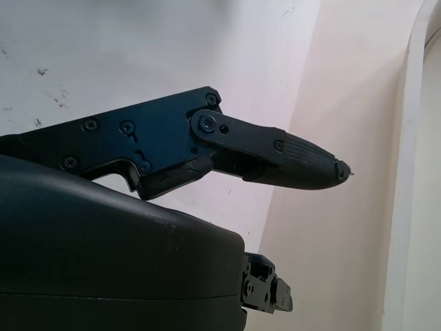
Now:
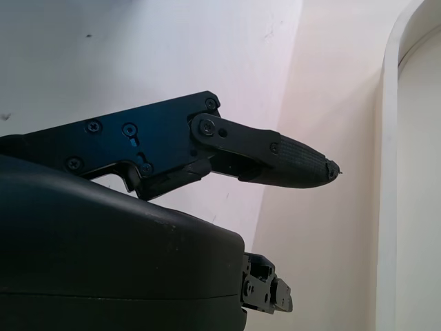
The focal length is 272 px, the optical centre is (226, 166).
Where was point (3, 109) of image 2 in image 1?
[43, 67]
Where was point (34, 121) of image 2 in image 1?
[68, 80]
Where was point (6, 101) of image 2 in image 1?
[45, 60]
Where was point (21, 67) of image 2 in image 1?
[57, 27]
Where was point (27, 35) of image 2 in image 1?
out of view
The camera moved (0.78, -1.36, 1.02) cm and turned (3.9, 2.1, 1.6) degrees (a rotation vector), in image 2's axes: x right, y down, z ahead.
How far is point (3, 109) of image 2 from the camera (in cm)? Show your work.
In image 1: (43, 67)
Lens distortion: small
With the camera's turn undone = (43, 67) rotated by (-3.9, -2.1, -1.6) degrees = (30, 90)
Shift in x = 30 - 3 = 27 px
Pixels from centre = 30 - 226 = -196 px
Depth = (focal length * move right - pixels from centre * move ahead) / shift = (272 * 0.78 - (-196) * 1.02) / 27 = (212.16 - (-199.92)) / 27 = 412.08 / 27 = 15.3 cm
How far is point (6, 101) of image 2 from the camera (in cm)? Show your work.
In image 1: (45, 60)
Lens distortion: small
With the camera's turn undone = (45, 60) rotated by (-3.9, -2.1, -1.6) degrees = (32, 84)
Shift in x = 32 - 6 = 26 px
Pixels from centre = 32 - 226 = -194 px
Depth = (focal length * move right - pixels from centre * move ahead) / shift = (272 * 0.78 - (-194) * 1.02) / 26 = (212.16 - (-197.88)) / 26 = 410.04 / 26 = 15.8 cm
